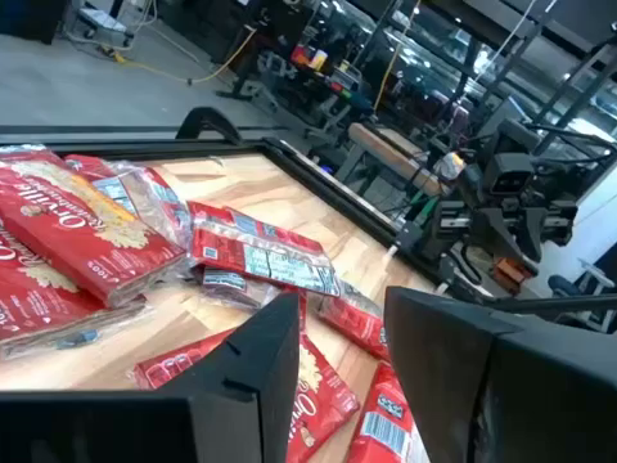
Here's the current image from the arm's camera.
### Which has more distance from the camera: pixel (93, 263) or pixel (237, 381)?
pixel (93, 263)

### Which has more distance from the camera: pixel (454, 283) or pixel (490, 193)?
pixel (454, 283)

### Which has more distance from the camera: pixel (347, 207) or pixel (356, 359)?
pixel (347, 207)

### How far does pixel (10, 350) lie from the point of view of this shot?
231mm

### How far apart, point to point, are pixel (356, 359) and pixel (347, 207)?
407mm

### how far between pixel (454, 283) and pixel (93, 263)
614mm

